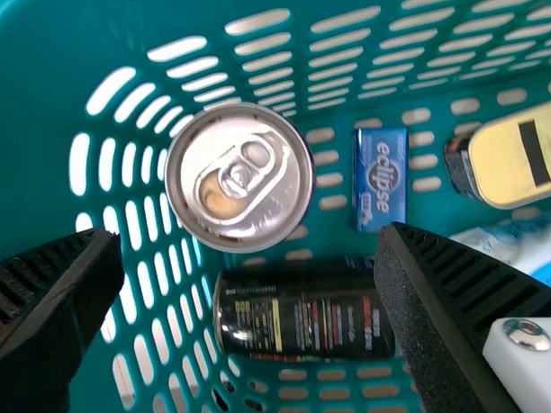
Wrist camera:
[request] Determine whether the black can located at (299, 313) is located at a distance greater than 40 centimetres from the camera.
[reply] nope
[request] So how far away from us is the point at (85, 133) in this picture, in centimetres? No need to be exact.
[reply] approximately 14 centimetres
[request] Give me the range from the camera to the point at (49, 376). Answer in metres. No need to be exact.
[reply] approximately 0.08 metres
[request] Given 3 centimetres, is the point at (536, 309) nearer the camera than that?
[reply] nope
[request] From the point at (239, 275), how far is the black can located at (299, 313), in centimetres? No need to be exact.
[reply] approximately 5 centimetres
